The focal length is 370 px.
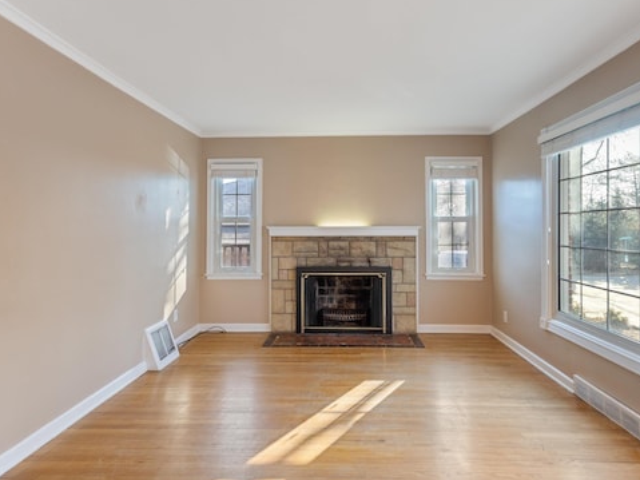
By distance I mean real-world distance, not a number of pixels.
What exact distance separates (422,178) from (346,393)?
9.41 ft

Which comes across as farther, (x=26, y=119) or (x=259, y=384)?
(x=259, y=384)

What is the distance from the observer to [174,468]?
7.16ft

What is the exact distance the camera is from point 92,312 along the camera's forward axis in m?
2.88

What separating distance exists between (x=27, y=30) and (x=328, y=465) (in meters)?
3.13

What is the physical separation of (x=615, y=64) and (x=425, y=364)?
2927 mm

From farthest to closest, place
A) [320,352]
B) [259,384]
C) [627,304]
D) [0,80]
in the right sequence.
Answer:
[320,352] → [259,384] → [627,304] → [0,80]

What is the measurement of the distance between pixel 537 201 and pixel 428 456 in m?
2.53

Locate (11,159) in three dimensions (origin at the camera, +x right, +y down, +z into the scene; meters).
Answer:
(-1.77, -0.47, 2.13)

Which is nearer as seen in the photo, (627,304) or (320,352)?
(627,304)

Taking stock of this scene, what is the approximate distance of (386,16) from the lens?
6.75 feet

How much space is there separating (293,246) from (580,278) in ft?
10.2

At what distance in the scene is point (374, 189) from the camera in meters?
4.78

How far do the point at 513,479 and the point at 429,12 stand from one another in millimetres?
2639

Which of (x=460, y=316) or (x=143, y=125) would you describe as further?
(x=460, y=316)

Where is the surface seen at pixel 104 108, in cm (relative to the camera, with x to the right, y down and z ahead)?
(-172, -106, 294)

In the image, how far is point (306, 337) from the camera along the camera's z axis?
4.58m

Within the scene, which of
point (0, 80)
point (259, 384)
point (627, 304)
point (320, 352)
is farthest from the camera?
point (320, 352)

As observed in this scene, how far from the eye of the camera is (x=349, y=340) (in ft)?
14.7

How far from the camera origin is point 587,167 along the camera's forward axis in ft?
9.43

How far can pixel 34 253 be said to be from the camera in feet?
7.63

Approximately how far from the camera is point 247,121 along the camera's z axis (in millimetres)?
4277

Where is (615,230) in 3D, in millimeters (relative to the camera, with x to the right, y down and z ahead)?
(2121, -73, 2572)
